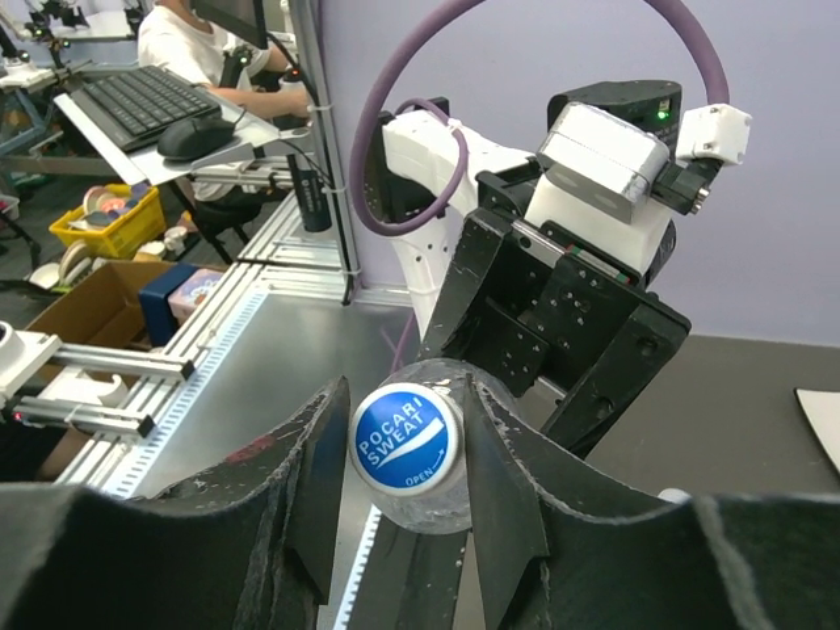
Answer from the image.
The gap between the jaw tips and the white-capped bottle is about 0.019 m.
